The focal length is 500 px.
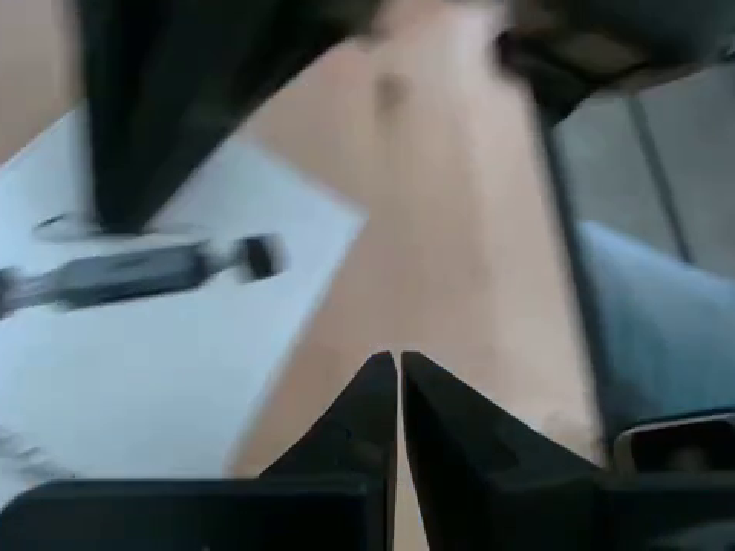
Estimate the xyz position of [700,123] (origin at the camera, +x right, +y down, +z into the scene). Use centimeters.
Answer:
(160.8, -73.7, 244.3)

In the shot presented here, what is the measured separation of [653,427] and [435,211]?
107 mm

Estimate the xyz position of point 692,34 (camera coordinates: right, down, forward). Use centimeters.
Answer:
(4.5, -3.3, 6.9)

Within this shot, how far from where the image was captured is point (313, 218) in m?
0.168

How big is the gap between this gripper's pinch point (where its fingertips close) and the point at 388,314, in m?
0.056

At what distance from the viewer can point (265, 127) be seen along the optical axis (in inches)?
6.92

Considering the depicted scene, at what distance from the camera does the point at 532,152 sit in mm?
246

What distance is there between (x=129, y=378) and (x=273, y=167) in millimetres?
84

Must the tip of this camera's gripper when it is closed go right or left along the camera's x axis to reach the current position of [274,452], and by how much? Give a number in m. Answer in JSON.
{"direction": "left", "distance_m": 0.030}

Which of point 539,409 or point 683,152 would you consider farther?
point 683,152

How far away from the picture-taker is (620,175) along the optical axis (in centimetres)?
189.8

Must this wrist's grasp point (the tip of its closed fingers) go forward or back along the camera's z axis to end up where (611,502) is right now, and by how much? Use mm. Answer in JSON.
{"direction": "back", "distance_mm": 74}

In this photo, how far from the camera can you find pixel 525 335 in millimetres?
190

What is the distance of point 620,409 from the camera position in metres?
0.191

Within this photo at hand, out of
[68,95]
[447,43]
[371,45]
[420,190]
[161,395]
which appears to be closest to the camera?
[161,395]

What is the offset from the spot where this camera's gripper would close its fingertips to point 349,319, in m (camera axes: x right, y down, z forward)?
(-0.012, -0.006, 0.048)

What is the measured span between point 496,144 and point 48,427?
0.208 m

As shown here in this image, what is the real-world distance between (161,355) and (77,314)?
0.076ft

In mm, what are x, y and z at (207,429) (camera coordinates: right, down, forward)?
(-41, 39, 124)

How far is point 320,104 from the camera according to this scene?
193mm

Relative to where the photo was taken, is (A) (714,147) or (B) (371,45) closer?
(B) (371,45)

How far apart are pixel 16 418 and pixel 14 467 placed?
0.034 feet

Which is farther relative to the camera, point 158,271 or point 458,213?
point 458,213

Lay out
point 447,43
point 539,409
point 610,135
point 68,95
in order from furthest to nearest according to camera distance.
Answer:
point 610,135 → point 447,43 → point 539,409 → point 68,95

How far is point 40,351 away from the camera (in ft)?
0.375

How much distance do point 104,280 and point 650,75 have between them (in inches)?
5.16

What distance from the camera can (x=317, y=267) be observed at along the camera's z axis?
0.527 feet
